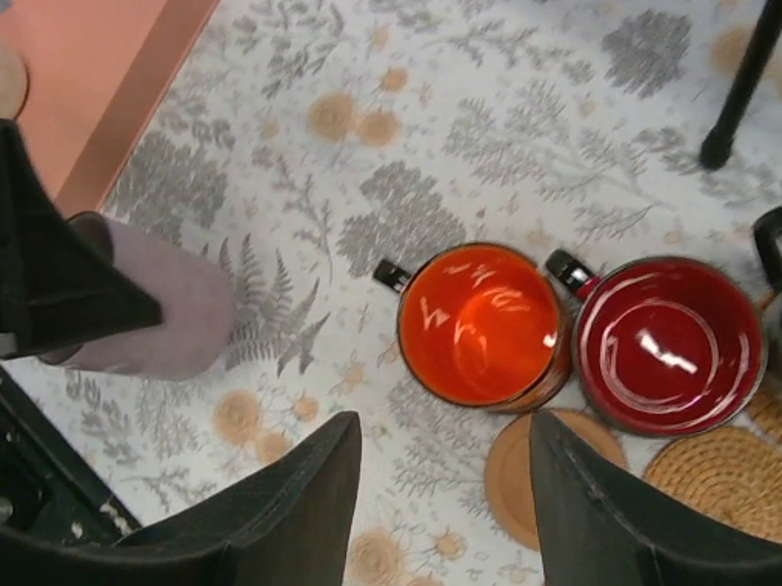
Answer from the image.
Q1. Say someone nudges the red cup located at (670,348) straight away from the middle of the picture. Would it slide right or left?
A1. right

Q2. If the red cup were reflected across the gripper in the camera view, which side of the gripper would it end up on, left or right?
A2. left

